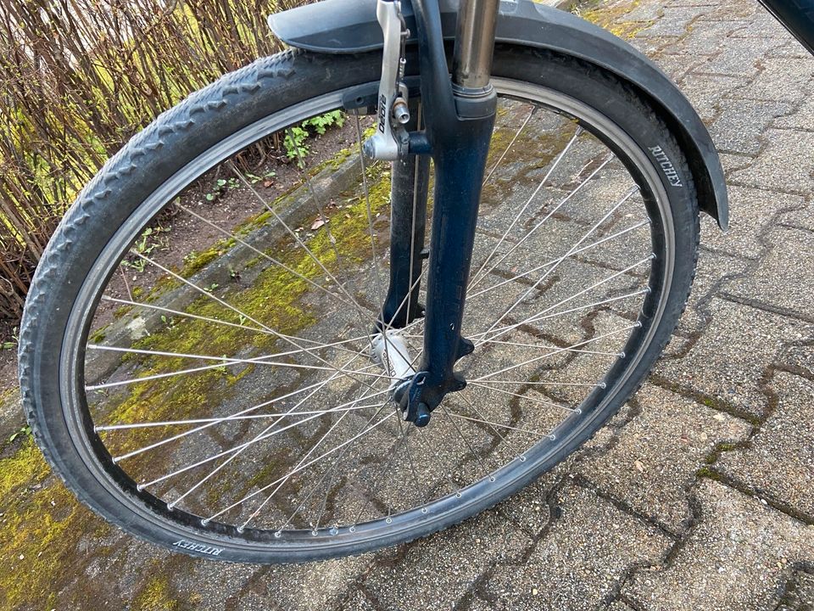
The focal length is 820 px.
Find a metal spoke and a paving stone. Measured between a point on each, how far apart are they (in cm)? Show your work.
Metal spoke: pixel (220, 364), depth ≈ 78.1 cm
Paving stone: pixel (661, 454), depth ≈ 86.8 cm
Offset across the image ≈ 46.0 cm
Depth offset = 86.8 - 78.1 = 8.7 cm
Total distance = √(offset across the image² + depth offset²) = √(46.0² + 8.7²) = 46.8 cm
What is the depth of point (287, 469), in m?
0.934
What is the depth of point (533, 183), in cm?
128.8
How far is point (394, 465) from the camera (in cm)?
92.0
